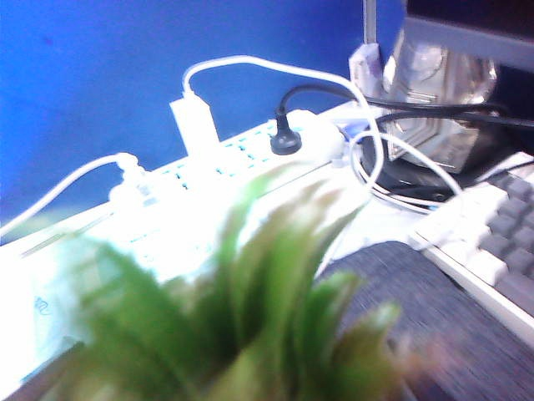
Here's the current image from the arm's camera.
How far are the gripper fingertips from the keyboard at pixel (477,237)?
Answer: 10.5 in
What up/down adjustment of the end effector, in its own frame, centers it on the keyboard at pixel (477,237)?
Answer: 4.0 in down
